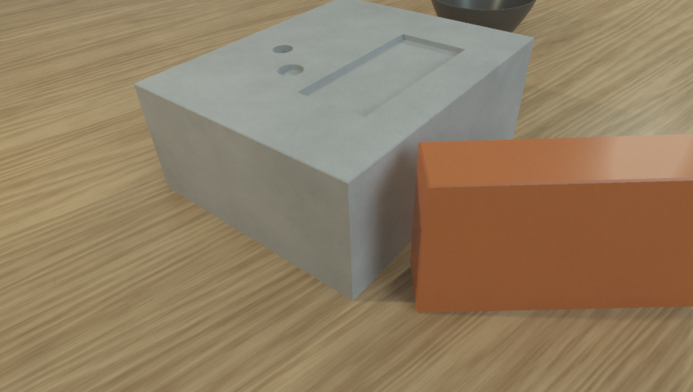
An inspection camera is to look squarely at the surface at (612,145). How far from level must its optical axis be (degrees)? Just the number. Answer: 90
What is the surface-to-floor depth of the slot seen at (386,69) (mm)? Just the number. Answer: 3
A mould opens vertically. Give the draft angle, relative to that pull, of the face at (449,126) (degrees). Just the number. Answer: 0
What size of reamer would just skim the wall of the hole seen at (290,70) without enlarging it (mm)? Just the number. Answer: 15
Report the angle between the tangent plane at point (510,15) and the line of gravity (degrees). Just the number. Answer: 21
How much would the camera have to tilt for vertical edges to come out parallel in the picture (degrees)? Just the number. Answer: 39
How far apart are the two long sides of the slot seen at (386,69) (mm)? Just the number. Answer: 43
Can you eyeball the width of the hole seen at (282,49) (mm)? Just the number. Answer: 13
